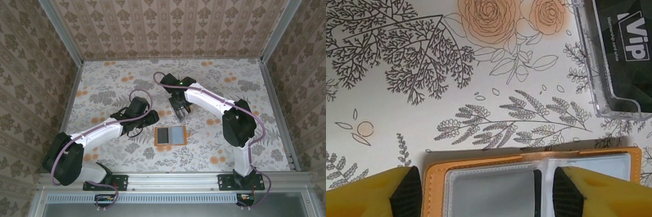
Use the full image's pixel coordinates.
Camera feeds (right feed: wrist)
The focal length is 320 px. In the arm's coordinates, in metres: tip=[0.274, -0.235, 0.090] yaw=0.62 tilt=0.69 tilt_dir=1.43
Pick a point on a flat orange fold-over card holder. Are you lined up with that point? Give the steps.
Flat orange fold-over card holder: at (432, 212)
Spot straight below the gripper: (413, 137)
Error right in the picture ~ 0.007 m
Error up in the picture ~ -0.036 m
Picture right, in the arm's axes = (cos(yaw), sin(yaw)) = (cos(0.62), sin(0.62)) = (0.814, 0.581)
Picture up, in the arm's axes = (-sin(yaw), cos(yaw)) = (-0.581, 0.814)
Move = error right * picture right + error up * picture up = 0.007 * (0.814, 0.581) + (-0.036) * (-0.581, 0.814) = (0.027, -0.025) m
Goal = tip + move = (0.274, -0.235) + (0.027, -0.025) = (0.301, -0.260) m
Distance to move = sqrt(0.027**2 + (-0.025)**2) = 0.037 m
Lined up (within 0.02 m)? 0.037 >= 0.02, so no
